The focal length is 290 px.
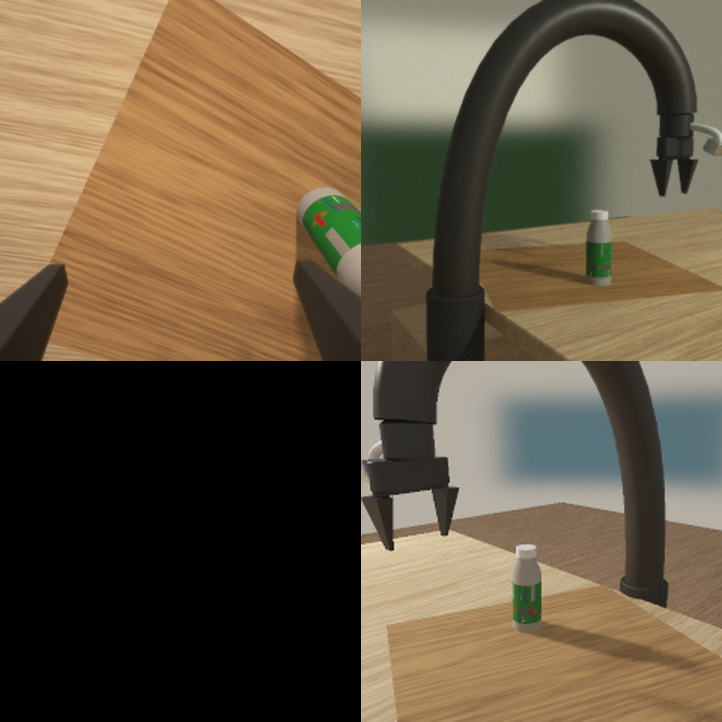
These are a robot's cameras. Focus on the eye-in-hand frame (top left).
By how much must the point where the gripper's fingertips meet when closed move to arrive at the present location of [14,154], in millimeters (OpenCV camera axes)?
(-139, -53, 144)

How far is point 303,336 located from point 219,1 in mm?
368

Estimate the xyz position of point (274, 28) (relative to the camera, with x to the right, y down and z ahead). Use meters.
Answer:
(0.067, -0.108, 0.206)

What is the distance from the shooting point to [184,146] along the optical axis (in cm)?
24.3

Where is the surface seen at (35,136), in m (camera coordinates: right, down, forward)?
(-0.118, -0.036, 0.238)

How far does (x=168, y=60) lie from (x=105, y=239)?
17.3 centimetres

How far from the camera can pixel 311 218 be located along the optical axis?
9.59 inches

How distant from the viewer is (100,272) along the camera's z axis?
0.302 meters

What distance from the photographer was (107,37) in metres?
0.208

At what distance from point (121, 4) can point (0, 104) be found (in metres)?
0.120

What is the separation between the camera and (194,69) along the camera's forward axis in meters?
0.217

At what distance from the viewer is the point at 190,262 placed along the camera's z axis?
0.977ft

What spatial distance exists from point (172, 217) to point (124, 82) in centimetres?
12.6

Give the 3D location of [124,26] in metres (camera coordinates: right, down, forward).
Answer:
(-0.040, -0.108, 0.205)

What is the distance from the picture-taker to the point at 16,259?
29.3 centimetres

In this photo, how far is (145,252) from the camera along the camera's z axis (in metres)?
0.291

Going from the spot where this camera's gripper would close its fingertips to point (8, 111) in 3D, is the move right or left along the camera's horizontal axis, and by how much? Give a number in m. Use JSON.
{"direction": "left", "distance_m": 0.135}

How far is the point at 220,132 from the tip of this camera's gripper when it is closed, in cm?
15.8

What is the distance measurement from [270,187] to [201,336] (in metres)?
0.208

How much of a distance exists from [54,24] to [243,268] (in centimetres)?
27.0

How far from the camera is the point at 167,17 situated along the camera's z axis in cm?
20.2
